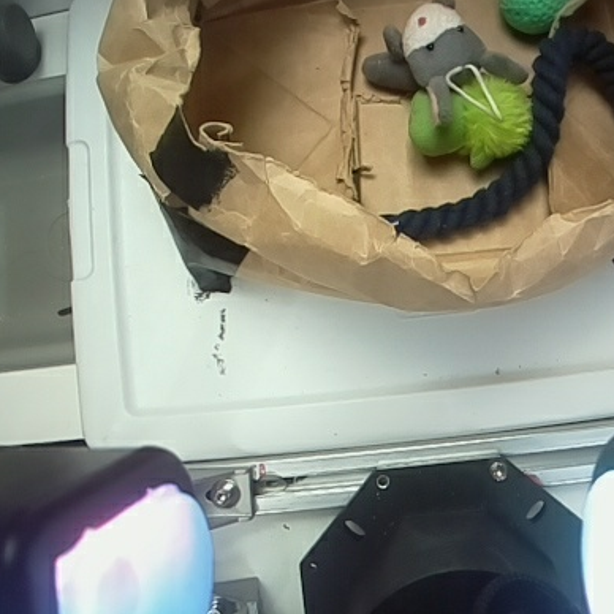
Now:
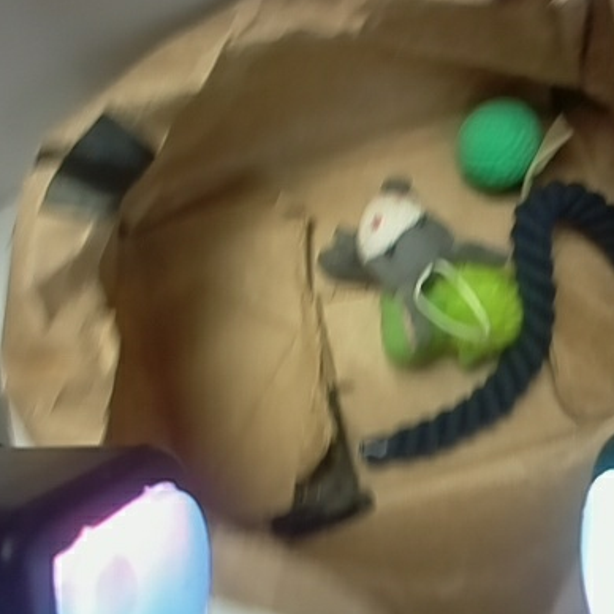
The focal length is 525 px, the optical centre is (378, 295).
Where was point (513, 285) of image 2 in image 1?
[528, 101]
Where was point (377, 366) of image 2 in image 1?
[398, 163]
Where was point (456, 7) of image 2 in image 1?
out of view
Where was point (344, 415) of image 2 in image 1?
[362, 196]
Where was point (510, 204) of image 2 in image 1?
[538, 52]
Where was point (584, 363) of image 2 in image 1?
[576, 189]
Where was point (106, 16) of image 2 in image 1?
out of view
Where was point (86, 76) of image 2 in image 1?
out of view
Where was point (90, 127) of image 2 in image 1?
out of view
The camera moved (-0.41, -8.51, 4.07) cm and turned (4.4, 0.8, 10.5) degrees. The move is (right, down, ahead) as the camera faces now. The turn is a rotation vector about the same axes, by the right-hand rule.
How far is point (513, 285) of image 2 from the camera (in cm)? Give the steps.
Same point in image 1: (528, 101)
Lens distortion: small
Without the rotation = (528, 101) rotated by (-4.4, -0.8, -10.5) degrees = (483, 124)
Disparity in y = 124 - 285 = -161 px
Pixels from centre = 124 - 295 = -171 px
Depth = (focal length × move down - pixels from centre × move ahead) / disparity = (525 × (-8.51) - (-171) × 4.07) / (-161) = (-4467.75 - (-695.97)) / (-161) = -3771.78 / (-161) = 23.4 cm
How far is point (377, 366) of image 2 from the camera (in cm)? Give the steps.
Same point in image 1: (398, 163)
Lens distortion: small
Without the rotation = (398, 163) rotated by (-4.4, -0.8, -10.5) degrees = (370, 204)
Disparity in y = 204 - 366 = -162 px
Pixels from centre = 204 - 295 = -91 px
Depth = (focal length × move down - pixels from centre × move ahead) / disparity = (525 × (-8.51) - (-91) × 4.07) / (-162) = (-4467.75 - (-370.37)) / (-162) = -4097.38 / (-162) = 25.3 cm
